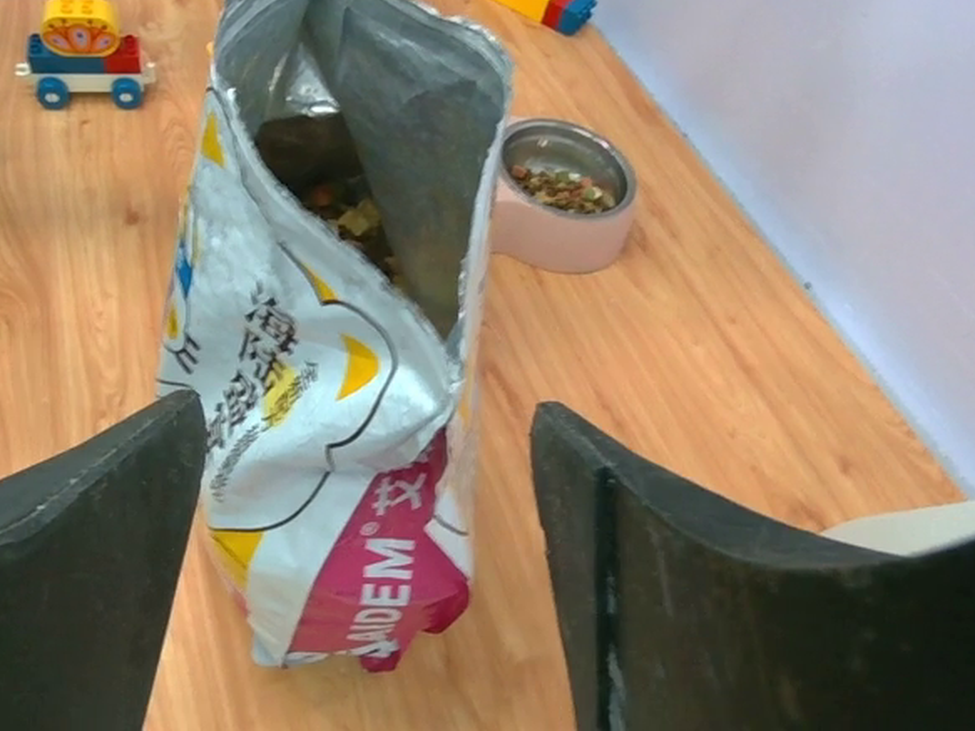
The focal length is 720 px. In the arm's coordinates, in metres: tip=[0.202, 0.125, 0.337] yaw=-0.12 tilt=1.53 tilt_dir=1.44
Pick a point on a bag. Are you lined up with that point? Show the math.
Bag: at (325, 303)
Where the gripper would land if lowered straight down: (261, 698)
Gap right in the picture ≈ -0.005 m (measured in the arm's xy plane; from this camera angle, the point appears right of the landing spot)
Gap up in the picture ≈ 0.072 m
Picture right, in the arm's axes = (cos(yaw), sin(yaw)) = (cos(-0.12), sin(-0.12)) = (0.993, -0.120)
Picture up, in the arm's axes = (-sin(yaw), cos(yaw)) = (0.120, 0.993)
Move = gap right × picture right + gap up × picture up = -0.005 × (0.993, -0.120) + 0.072 × (0.120, 0.993) = (0.004, 0.072) m
New position = tip + move = (0.202, 0.125) + (0.004, 0.072) = (0.206, 0.197) m
Distance to move = √(0.004² + 0.072²) = 0.072 m
Lined up (within 0.02 m)? 0.072 ≥ 0.02, so no
